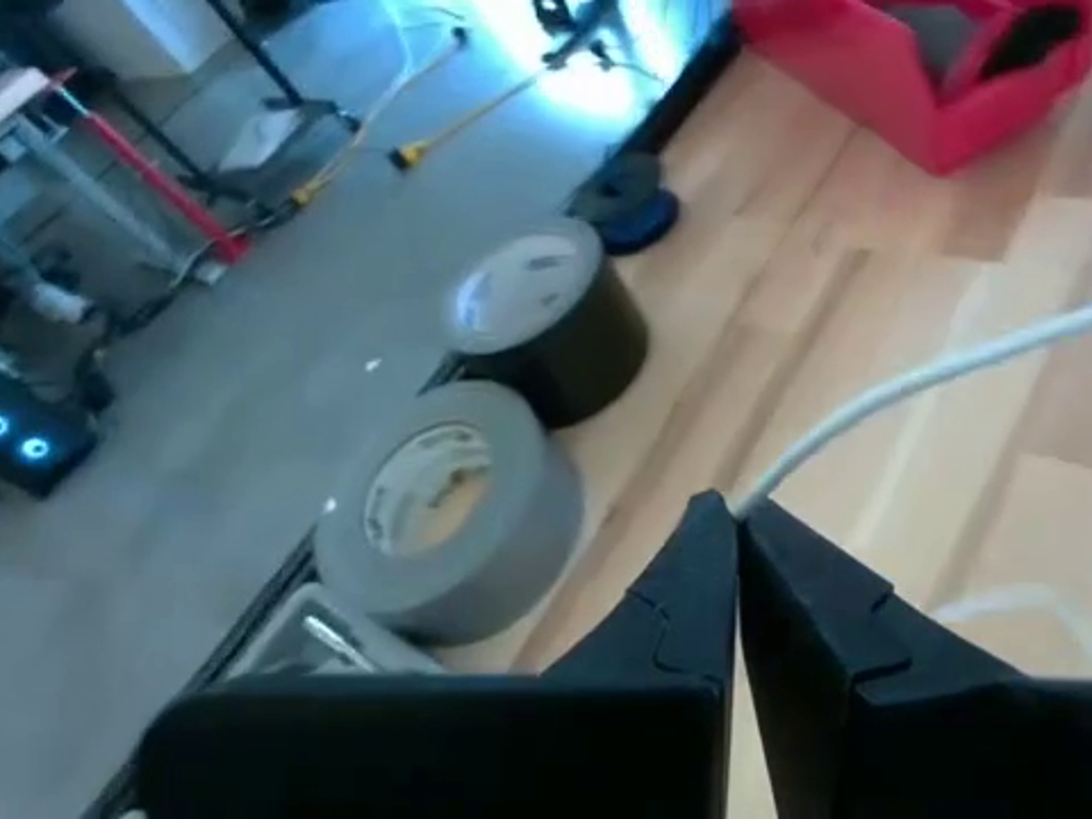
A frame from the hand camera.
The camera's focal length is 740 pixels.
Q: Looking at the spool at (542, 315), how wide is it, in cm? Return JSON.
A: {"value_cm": 10.3}
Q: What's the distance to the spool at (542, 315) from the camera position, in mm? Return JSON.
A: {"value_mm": 400}
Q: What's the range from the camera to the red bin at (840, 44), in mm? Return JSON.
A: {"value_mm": 452}
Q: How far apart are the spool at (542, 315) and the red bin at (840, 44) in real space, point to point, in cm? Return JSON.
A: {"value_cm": 25.3}
